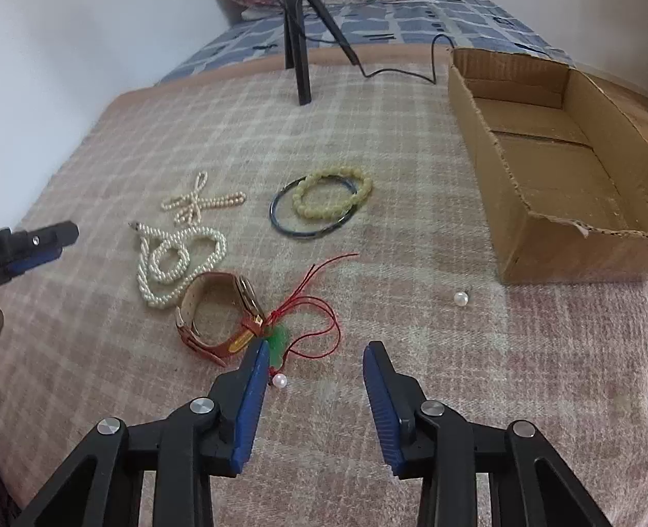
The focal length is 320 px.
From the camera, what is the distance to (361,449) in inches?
5.65

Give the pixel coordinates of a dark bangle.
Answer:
[309, 228]

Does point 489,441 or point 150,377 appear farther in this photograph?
point 150,377

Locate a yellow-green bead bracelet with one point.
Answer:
[333,194]

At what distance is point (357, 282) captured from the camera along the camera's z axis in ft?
0.654

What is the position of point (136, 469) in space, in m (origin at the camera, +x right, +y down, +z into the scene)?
(-0.048, 0.054, 0.059)

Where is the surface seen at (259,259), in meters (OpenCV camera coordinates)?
(-0.046, -0.003, 0.224)

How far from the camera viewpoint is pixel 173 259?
0.791ft

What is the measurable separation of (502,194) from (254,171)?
21.4cm

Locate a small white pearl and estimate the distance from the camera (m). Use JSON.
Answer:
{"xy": [280, 381], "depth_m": 0.169}

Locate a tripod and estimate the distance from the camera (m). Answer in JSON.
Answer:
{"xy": [299, 55], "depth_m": 0.332}

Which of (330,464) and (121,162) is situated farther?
(121,162)

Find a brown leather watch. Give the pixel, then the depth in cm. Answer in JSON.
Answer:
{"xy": [219, 318], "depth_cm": 20.2}

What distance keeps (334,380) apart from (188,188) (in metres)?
0.236

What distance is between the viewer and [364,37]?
1.770 feet

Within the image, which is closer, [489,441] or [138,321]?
[489,441]

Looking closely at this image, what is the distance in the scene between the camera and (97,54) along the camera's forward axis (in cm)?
45.1

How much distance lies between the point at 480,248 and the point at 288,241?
13.6 cm

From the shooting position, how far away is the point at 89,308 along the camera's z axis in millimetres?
229

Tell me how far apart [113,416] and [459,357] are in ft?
0.764

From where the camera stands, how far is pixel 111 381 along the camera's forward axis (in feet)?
0.611

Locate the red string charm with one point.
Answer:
[277, 344]

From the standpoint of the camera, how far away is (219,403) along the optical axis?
7.7 centimetres
